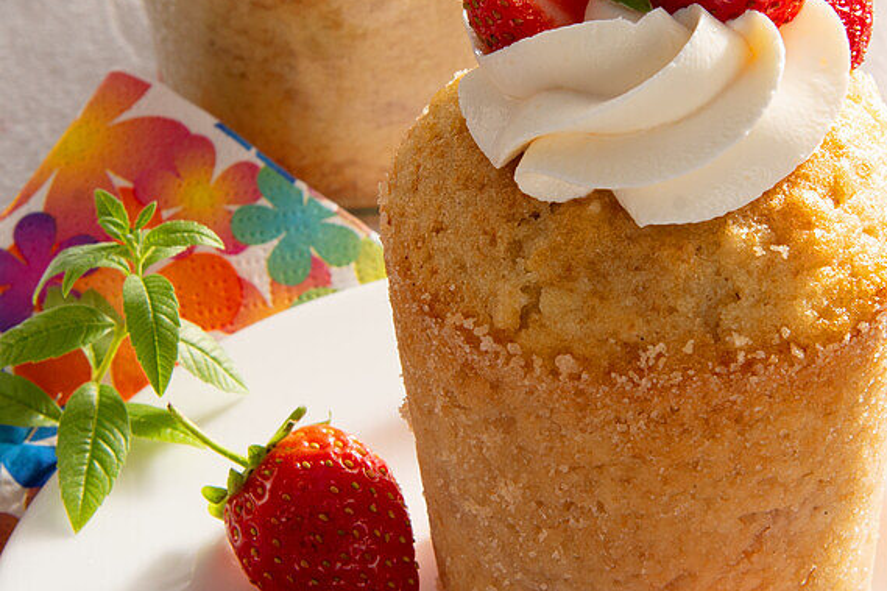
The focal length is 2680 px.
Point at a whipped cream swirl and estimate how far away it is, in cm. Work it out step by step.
Position in the image: (660, 105)
Endpoints: (466, 122), (844, 88)
Size in pixels = √((844 - 466)² + (122 - 88)²) = 380 px
Physical size ≈ 5.1 cm
Depth = focal length × physical size / size in pixels = 2680 × 5.1 / 380 = 36.0 cm
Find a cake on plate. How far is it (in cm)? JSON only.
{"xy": [658, 290], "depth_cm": 36.0}
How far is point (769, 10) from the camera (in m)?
0.367
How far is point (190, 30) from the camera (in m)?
0.516
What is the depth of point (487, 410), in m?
0.375
